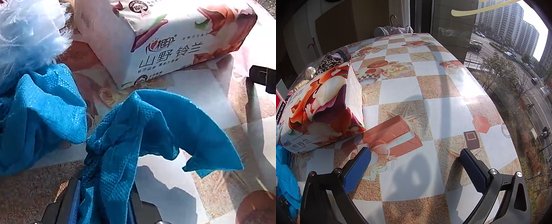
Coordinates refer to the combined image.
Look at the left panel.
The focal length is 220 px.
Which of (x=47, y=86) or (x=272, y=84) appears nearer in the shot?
(x=47, y=86)

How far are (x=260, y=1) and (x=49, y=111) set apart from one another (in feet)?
17.298

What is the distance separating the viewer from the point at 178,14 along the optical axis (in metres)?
0.136

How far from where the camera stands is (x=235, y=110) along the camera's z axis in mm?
186

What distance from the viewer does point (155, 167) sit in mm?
141

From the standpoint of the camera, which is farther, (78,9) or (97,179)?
(78,9)

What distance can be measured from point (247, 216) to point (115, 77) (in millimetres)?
144

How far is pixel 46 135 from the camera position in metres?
0.108

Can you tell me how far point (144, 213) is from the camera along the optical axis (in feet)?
0.278

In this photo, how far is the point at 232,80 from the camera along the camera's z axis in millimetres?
209

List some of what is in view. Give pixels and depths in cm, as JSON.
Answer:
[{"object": "blue shoe cover", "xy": [124, 159], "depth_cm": 9.9}, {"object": "desk", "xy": [177, 208], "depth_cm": 12.7}]

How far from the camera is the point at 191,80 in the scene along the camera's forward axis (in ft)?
0.637

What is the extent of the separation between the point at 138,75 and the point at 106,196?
9.5 cm

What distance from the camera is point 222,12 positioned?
15.7 centimetres

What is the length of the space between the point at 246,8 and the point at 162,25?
4.47 inches

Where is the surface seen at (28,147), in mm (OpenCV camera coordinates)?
(-57, 18, 104)

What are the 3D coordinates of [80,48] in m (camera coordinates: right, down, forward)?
(-0.051, -0.059, 0.190)
